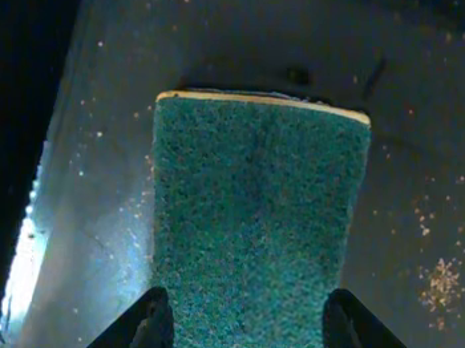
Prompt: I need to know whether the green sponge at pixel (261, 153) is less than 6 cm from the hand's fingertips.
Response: yes

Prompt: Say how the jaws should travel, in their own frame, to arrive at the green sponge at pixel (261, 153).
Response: right by 0.4 cm / up by 3.2 cm / forward by 1.4 cm

